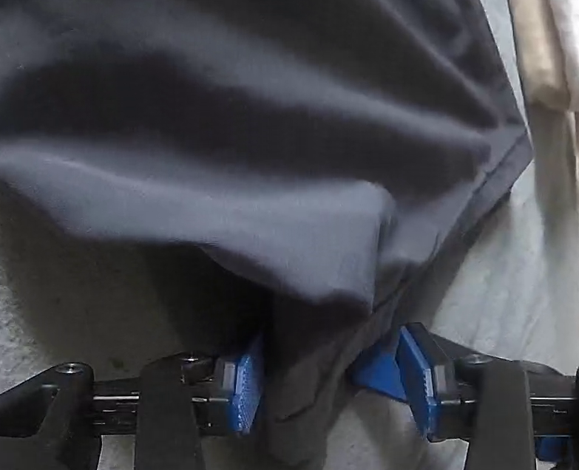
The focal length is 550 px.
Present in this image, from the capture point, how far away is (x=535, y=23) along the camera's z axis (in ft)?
1.284

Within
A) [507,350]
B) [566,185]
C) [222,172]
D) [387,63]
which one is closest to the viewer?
[222,172]

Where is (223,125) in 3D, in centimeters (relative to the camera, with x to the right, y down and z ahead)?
(-1.7, -2.8, 13.9)

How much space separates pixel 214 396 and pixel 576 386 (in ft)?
0.218

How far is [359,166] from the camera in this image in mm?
186

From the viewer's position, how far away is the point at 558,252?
1.595ft

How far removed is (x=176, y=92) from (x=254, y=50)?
0.099 ft

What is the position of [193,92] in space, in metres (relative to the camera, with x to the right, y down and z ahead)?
(-0.023, -0.034, 0.129)

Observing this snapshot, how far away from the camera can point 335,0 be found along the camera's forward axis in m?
0.163

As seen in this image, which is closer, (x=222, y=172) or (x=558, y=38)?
(x=222, y=172)

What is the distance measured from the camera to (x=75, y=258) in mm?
128

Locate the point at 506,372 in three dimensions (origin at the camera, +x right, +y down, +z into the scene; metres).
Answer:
(0.040, 0.026, 0.095)

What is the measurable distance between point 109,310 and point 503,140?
251 mm

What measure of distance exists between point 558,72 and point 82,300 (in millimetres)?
401

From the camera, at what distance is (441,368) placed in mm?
106

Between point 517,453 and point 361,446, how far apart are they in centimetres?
17.0

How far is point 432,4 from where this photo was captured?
0.240 metres

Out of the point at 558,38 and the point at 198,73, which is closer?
the point at 198,73

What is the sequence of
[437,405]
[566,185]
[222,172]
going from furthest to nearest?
[566,185], [222,172], [437,405]

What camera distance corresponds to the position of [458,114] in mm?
256

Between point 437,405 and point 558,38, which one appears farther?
point 558,38

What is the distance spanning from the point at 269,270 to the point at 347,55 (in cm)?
8.8

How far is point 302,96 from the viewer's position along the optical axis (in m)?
0.158
